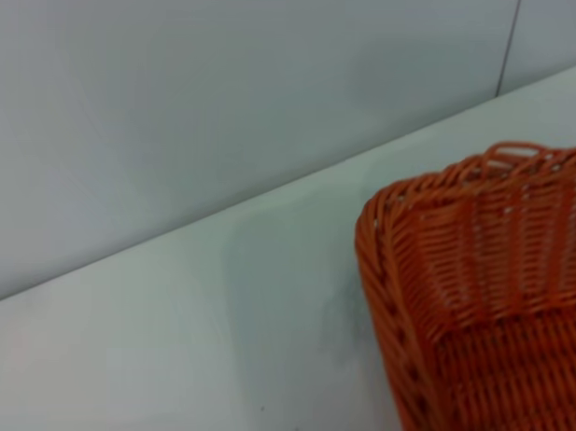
> how far away is point (489, 41) from the camera in this shot
Use m.
0.387 meters
> Point (436, 93) or point (259, 89): which one is farther away from the camera?
point (436, 93)
> Along the viewing direction, how far away is point (244, 206)? Use m.
0.391 meters
> What depth would a depth sensor at the camera report for point (268, 294)? Use m.
0.346 meters
> Identify the one closer to the camera: point (51, 305) or point (102, 13).
point (102, 13)
> need distance point (489, 41) to point (244, 206)
Use m.
0.199 meters
> Taking depth into account, what's the distance between point (51, 305) and point (259, 89)? Use m.
0.188 meters
